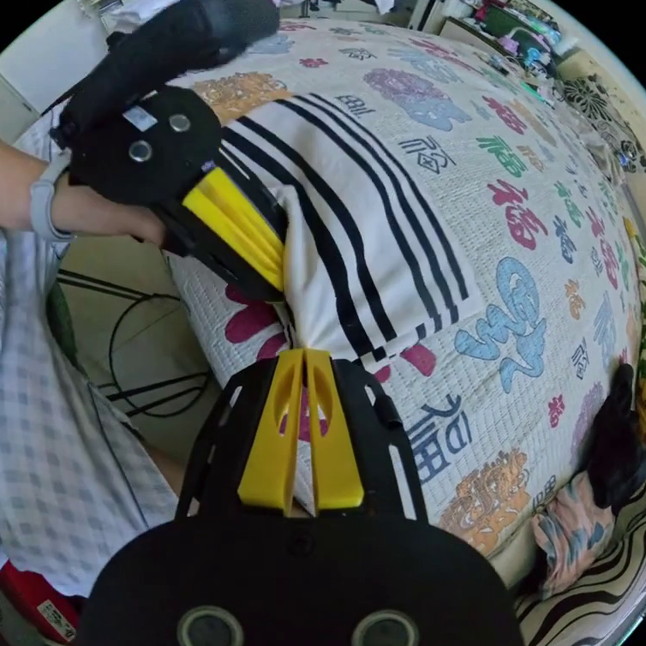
1. Give the range difference of pixel (x=128, y=361) relative to pixel (x=347, y=418).
1) 0.631 m 2) 0.342 m
1
2. Estimate depth: pixel (x=469, y=212).
1) 0.099 m 2) 0.262 m 3) 0.161 m
2
3. Estimate the true distance between pixel (x=475, y=247) and pixel (x=128, y=361).
1) 1.044 m 2) 0.518 m 3) 2.105 m
1
4. Pixel (x=183, y=561) — depth?
1) 0.017 m 2) 0.049 m 3) 0.029 m
3
5. Pixel (x=508, y=278) is how far from the camera?
1) 0.153 m 2) 0.429 m 3) 0.718 m 4) 0.256 m
4
6. the depth at pixel (x=110, y=338)?
1) 2.514 m 2) 4.726 m 3) 1.338 m 4) 0.712 m
4
